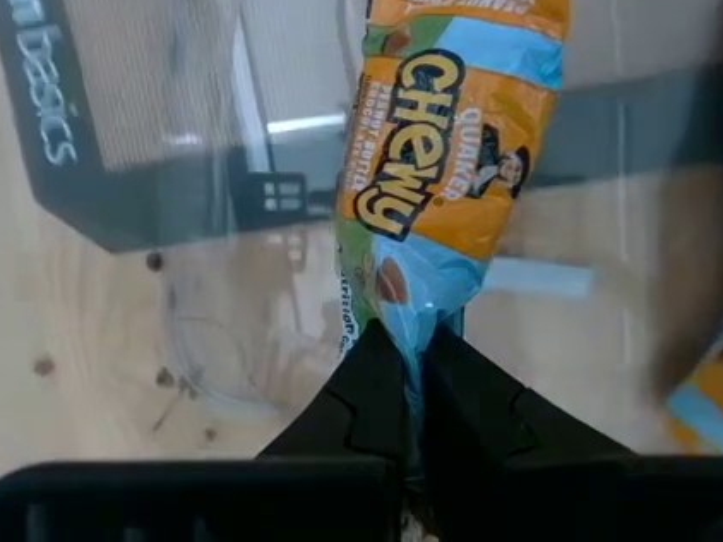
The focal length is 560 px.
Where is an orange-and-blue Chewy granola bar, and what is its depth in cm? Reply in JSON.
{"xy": [437, 165], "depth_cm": 9.6}
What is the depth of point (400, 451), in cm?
6.1
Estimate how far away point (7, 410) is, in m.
0.19
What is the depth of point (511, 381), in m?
0.08
